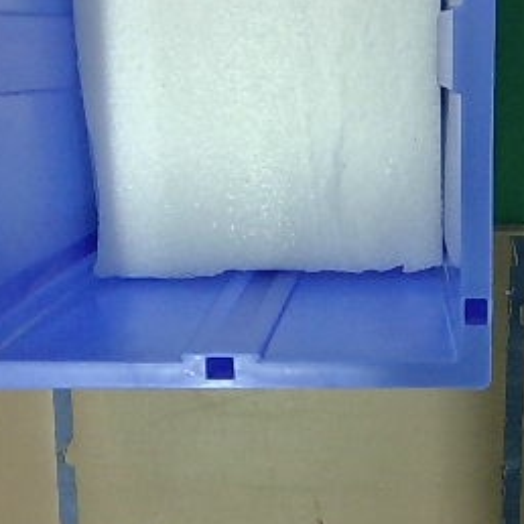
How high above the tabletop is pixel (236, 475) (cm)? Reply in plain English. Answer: Measured up from the tabletop, pixel (236, 475) is at 0.0cm.
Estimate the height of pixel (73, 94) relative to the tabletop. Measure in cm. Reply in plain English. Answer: Pixel (73, 94) is 4.0cm above the tabletop.
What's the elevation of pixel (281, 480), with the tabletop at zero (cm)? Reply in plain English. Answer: Measured up from the tabletop, pixel (281, 480) is at 0.0cm.
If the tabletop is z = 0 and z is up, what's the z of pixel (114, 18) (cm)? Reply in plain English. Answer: Measured up from the tabletop, pixel (114, 18) is at 4.1cm.
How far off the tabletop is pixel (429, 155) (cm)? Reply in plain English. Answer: Measured up from the tabletop, pixel (429, 155) is at 4.3cm.
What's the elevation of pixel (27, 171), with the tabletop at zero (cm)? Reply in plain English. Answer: Relative to the tabletop, the height of pixel (27, 171) is 8.9cm.
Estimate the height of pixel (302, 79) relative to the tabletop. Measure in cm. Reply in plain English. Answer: Pixel (302, 79) is 4.2cm above the tabletop.
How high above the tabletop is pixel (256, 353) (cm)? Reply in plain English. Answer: Measured up from the tabletop, pixel (256, 353) is at 13.2cm.
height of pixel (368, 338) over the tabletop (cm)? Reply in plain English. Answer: Pixel (368, 338) is 11.4cm above the tabletop.
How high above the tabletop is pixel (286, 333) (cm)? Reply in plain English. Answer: Pixel (286, 333) is 11.0cm above the tabletop.
